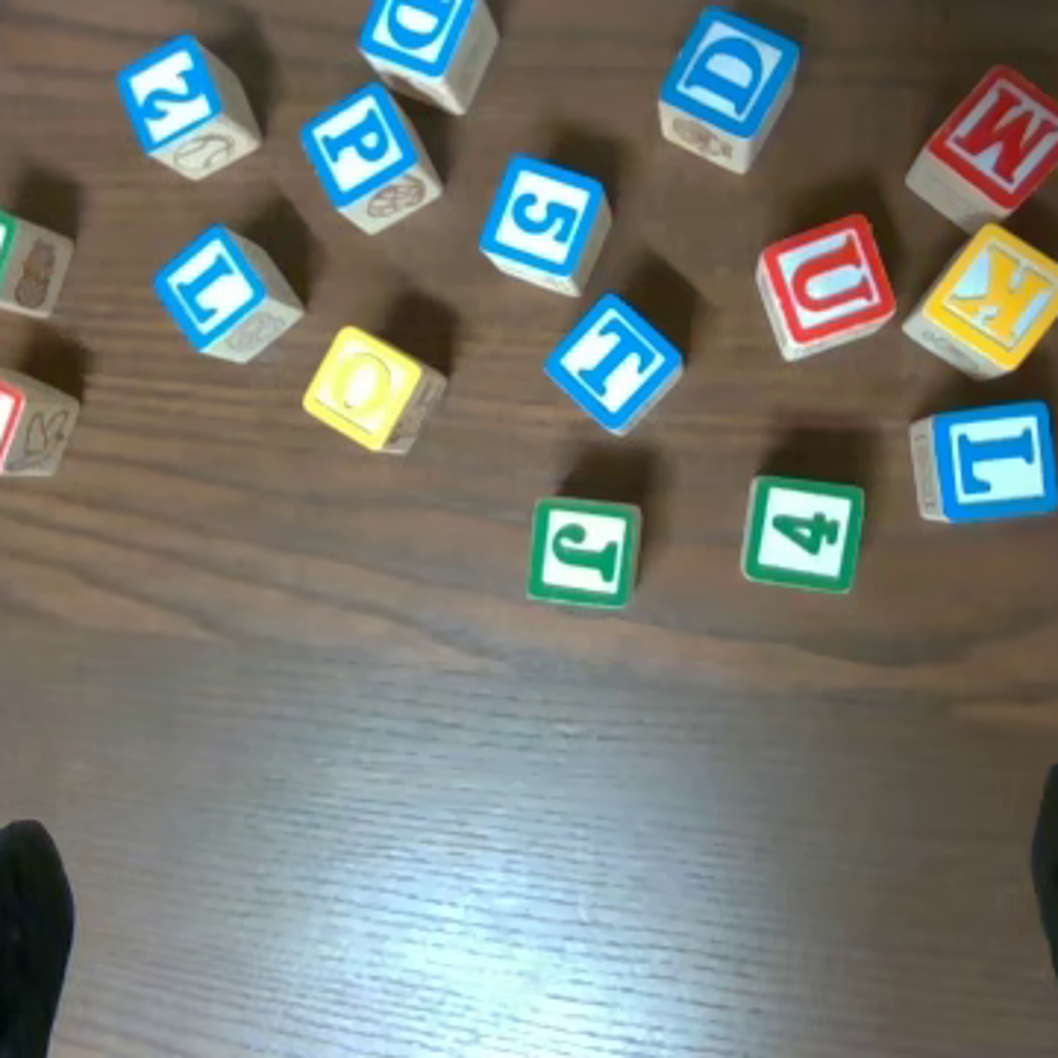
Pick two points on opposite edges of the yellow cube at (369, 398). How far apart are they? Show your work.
Actual size ≈ 3.1 cm
Opposite edges: (347, 439), (396, 352)
Size in pixels = √((396 − 347)² + (439 − 352)²) = 100 px
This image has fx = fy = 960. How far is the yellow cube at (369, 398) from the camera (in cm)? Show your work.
Depth = focal length × actual size / size in pixels = 960 × 3.1 / 100 = 29.8 cm
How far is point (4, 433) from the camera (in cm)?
31.8
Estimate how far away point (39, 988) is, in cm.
9.0
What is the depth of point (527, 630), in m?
0.318
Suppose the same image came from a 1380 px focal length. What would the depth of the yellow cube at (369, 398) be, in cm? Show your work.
Depth = focal length × actual size / size in pixels = 1380 × 3.1 / 100 = 42.8 cm
